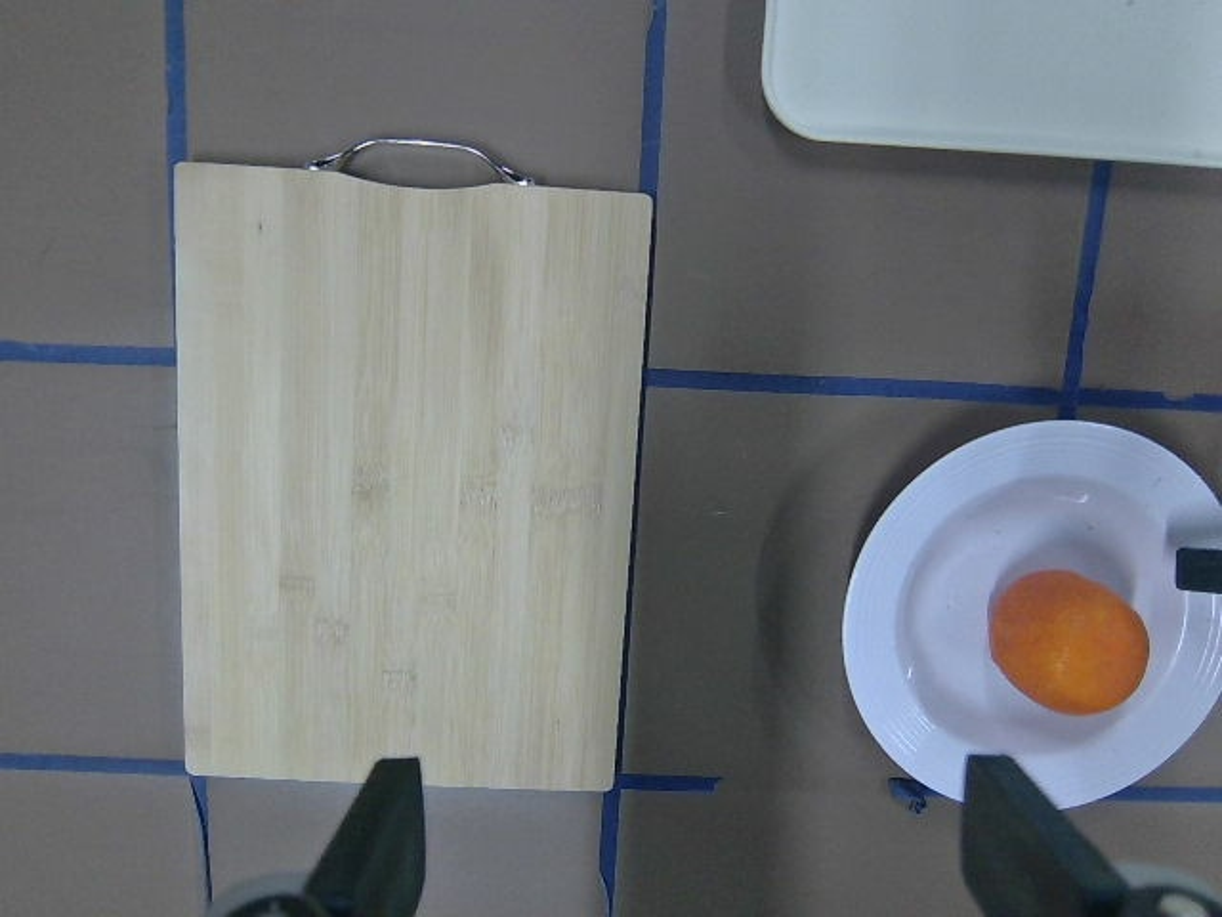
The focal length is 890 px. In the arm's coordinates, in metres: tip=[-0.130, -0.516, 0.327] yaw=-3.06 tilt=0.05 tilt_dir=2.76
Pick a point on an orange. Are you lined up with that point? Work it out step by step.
Orange: at (1066, 640)
Spot straight below the gripper: (618, 489)
Error right in the image ≈ 0.220 m
Error up in the image ≈ -0.074 m
Image right, in the arm's axes = (cos(yaw), sin(yaw)) = (cos(-3.06), sin(-3.06)) = (-0.997, -0.082)
Image up, in the arm's axes = (-sin(yaw), cos(yaw)) = (0.082, -0.997)
Move = error right × image right + error up × image up = 0.220 × (-0.997, -0.082) + (-0.074) × (0.082, -0.997) = (-0.225, 0.056) m
Goal = tip + move = (-0.130, -0.516) + (-0.225, 0.056) = (-0.355, -0.460) m
Distance to move = √((-0.225)² + 0.056²) = 0.232 m
Lined up (within 0.02 m)? 0.232 ≥ 0.02, so no
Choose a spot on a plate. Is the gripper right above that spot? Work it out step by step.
Plate: at (1089, 497)
Spot straight below the gripper: (618, 489)
Error right in the image ≈ 0.256 m
Error up in the image ≈ -0.012 m
Image right, in the arm's axes = (cos(yaw), sin(yaw)) = (cos(-3.06), sin(-3.06)) = (-0.997, -0.082)
Image up, in the arm's axes = (-sin(yaw), cos(yaw)) = (0.082, -0.997)
Move = error right × image right + error up × image up = 0.256 × (-0.997, -0.082) + (-0.012) × (0.082, -0.997) = (-0.256, -0.009) m
Goal = tip + move = (-0.130, -0.516) + (-0.256, -0.009) = (-0.386, -0.525) m
Distance to move = √((-0.256)² + (-0.009)²) = 0.256 m
Lined up (within 0.02 m)? 0.256 ≥ 0.02, so no
